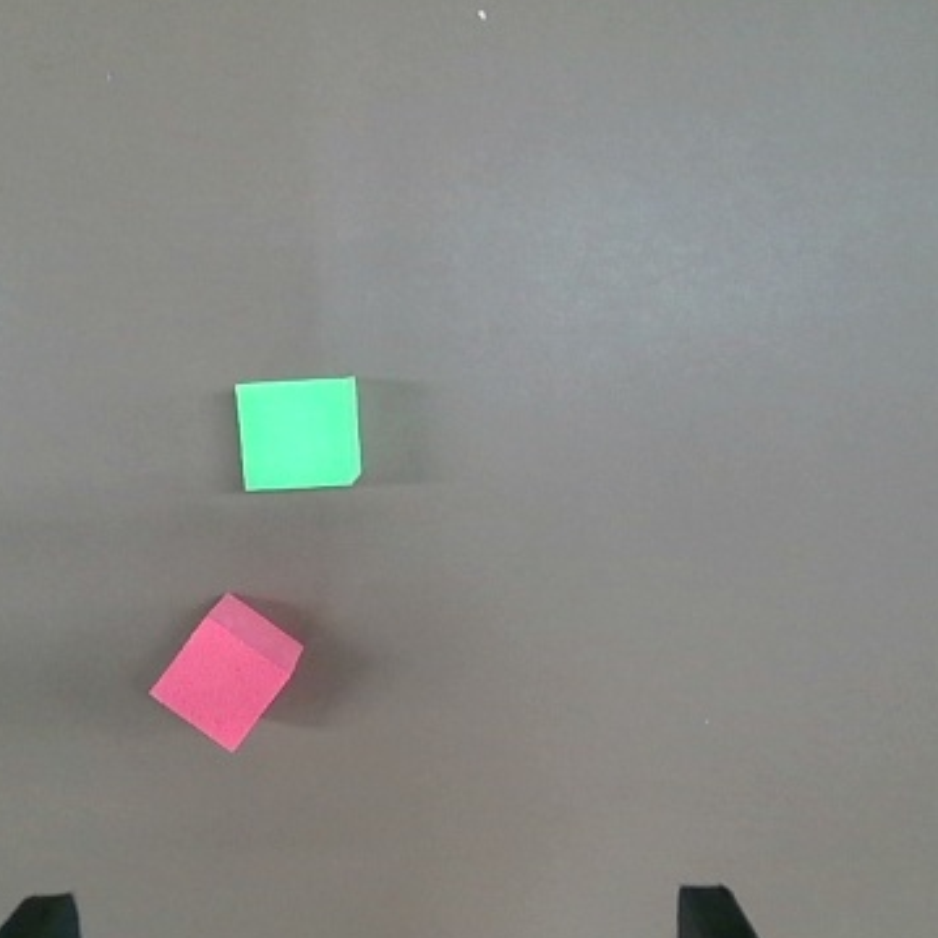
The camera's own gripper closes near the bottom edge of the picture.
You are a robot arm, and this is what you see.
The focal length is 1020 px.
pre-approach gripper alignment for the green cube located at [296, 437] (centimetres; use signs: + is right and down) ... (-7, -7)
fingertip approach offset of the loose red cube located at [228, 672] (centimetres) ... 42
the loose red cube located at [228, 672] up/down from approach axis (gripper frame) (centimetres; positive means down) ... 7
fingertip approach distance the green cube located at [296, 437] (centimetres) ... 41
